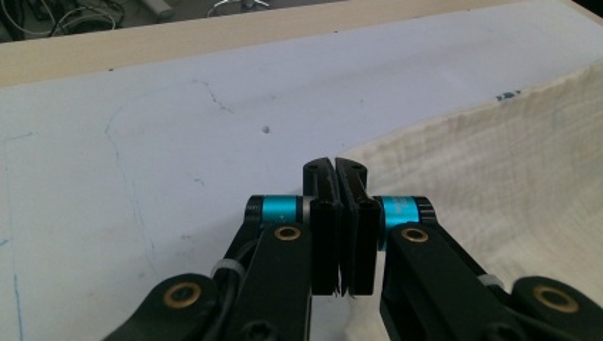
Prompt: Next, the distance between the spot at pixel 363,189 and the spot at pixel 57,279. Give it in mm.
Response: roughly 147 millimeters

Prompt: Is the spot at pixel 127,71 farther from the camera than the spot at pixel 57,279, or is it the other way around?
Response: The spot at pixel 127,71, by depth.

Prompt: Estimate the camera's range to the spot at pixel 27,168. Give it in mm.
Response: Close to 169 millimeters.

Prompt: Between the spot at pixel 182,260 and the spot at pixel 280,327, what's closest to the camera?
Response: Going with the spot at pixel 280,327.

Prompt: Any idea how far the spot at pixel 359,87 is from the spot at pixel 280,327 in mm?
Response: 238 millimeters or so.

Prompt: Please estimate how far the spot at pixel 127,71 lies from the spot at pixel 182,260. Give it in mm.
Response: I'd say 153 millimeters.

Prompt: I'd like the distance from the camera to the spot at pixel 363,189. Give it in mm.
Response: I'd estimate 89 millimeters.

